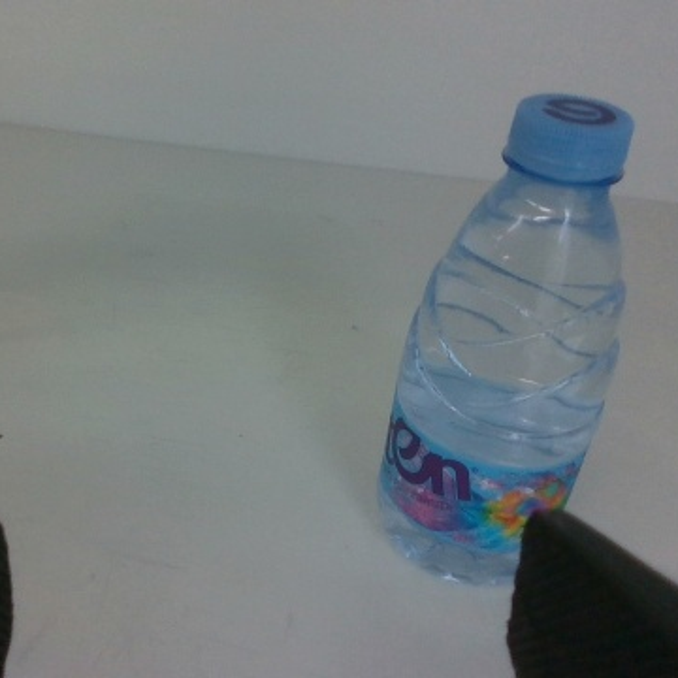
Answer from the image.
**Question:** Would it be a mistake to say the bottle at (513, 347) is bigger than the blue cap at (571, 130)?
**Answer:** No

**Question:** Taking x to grow rightward, would the offset dx = x_centre - x_object for the bottle at (513, 347) be negative or positive?
**Answer:** Negative

**Question:** If the robot grabbed at the view's centre and missed the bottle at (513, 347), on which side of the bottle at (513, 347) did that attempt land, left or right?
**Answer:** Left

